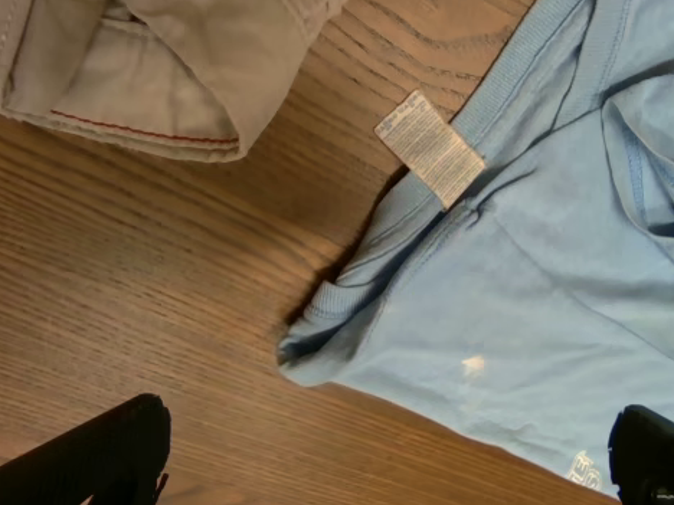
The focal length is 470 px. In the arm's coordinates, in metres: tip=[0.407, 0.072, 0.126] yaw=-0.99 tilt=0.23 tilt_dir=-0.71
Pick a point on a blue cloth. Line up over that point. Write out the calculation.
Blue cloth: at (627, 278)
Where the gripper would land: (328, 221)
Gap right in the image: about 0.161 m
Gap up in the image: about -0.040 m
Image right, in the arm's axes = (cos(yaw), sin(yaw)) = (cos(-0.99), sin(-0.99)) = (0.549, -0.836)
Image up, in the arm's axes = (-sin(yaw), cos(yaw)) = (0.836, 0.549)
Move = gap right * image right + gap up * image up = 0.161 * (0.549, -0.836) + (-0.040) * (0.836, 0.549) = (0.055, -0.157) m
Goal = tip + move = (0.407, 0.072) + (0.055, -0.157) = (0.462, -0.085) m
Length of the move = sqrt(0.055^2 + (-0.157)^2) = 0.166 m
Already lined up (within 0.02 m)? 0.166 >= 0.02, so no
